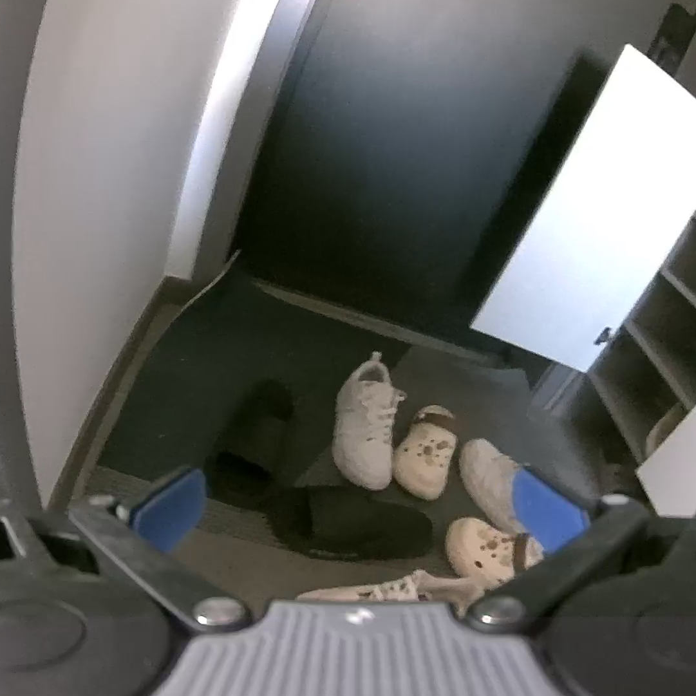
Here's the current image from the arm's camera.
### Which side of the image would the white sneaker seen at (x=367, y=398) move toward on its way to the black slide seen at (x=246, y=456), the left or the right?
left

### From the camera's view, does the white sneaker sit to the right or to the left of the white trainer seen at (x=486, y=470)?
left

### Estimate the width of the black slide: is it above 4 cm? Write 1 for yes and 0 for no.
1

